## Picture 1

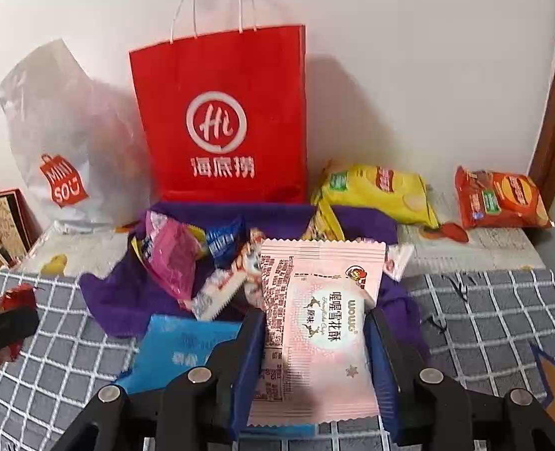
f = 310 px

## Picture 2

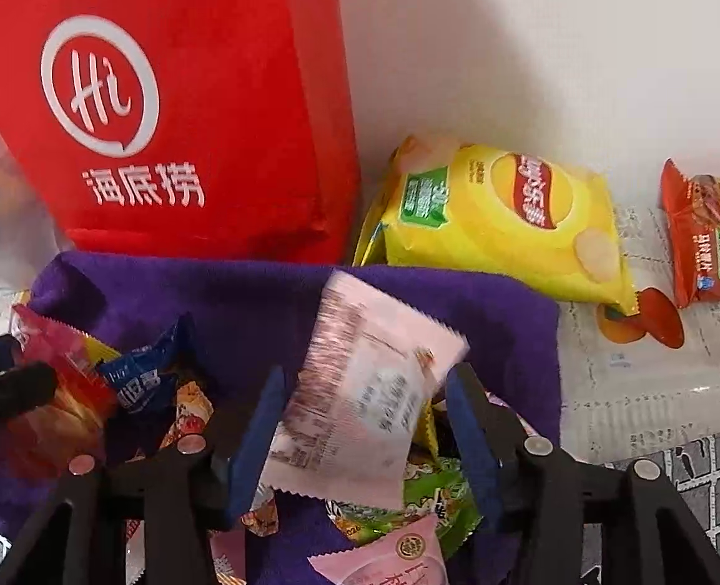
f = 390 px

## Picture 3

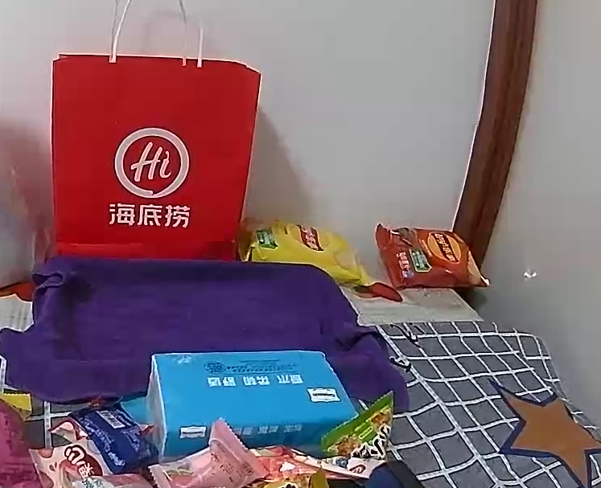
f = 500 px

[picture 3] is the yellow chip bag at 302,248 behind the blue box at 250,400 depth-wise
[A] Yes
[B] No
A
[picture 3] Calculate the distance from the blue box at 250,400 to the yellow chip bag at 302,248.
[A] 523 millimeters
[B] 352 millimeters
B
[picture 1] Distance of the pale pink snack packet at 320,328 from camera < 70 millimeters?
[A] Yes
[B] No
B
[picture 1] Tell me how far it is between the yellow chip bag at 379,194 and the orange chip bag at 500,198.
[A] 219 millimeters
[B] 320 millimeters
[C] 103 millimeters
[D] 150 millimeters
A
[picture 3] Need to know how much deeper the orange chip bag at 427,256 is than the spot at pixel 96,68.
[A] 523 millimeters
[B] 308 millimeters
B
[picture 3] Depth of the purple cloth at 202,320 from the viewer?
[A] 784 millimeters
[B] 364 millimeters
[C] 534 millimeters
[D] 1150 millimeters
C
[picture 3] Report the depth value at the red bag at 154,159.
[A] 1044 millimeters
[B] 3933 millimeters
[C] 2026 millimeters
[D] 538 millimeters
D
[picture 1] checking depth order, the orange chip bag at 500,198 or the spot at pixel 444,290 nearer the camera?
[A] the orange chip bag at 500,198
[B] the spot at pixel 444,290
B
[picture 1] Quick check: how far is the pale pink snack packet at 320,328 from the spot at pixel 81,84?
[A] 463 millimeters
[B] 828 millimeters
A
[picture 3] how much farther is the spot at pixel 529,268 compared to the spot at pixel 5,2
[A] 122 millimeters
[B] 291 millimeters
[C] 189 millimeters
B
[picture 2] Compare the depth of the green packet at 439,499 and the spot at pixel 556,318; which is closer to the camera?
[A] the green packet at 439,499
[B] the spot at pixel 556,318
A
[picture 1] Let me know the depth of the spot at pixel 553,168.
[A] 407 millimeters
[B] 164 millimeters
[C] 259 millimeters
A
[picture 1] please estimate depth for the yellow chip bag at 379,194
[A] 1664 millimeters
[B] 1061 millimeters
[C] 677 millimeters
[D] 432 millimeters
D
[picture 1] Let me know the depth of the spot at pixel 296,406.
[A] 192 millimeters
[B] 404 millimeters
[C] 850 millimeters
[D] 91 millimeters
D
